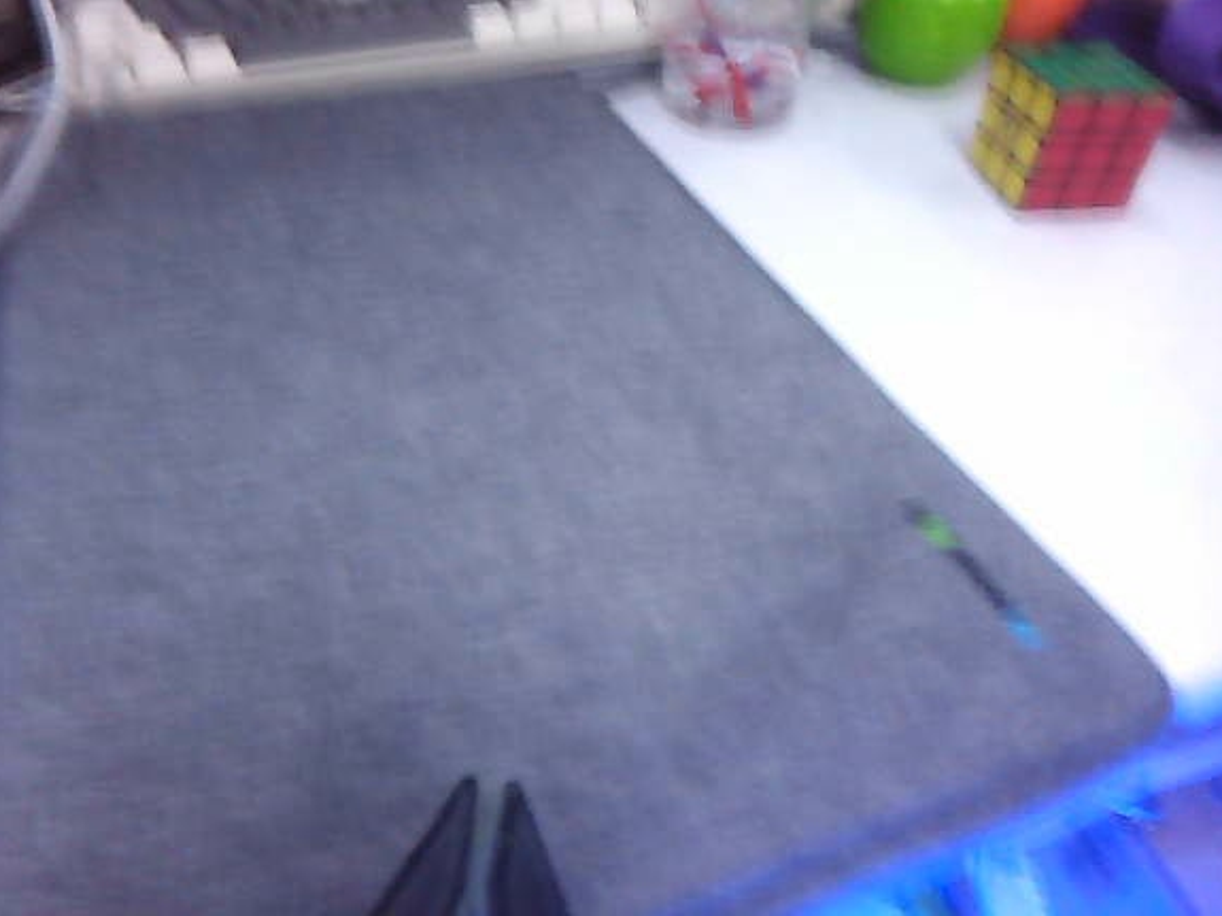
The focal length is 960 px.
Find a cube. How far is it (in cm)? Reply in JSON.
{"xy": [1072, 113], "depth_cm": 42.8}
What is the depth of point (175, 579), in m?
0.245
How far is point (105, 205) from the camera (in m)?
0.376
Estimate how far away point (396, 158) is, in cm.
41.7
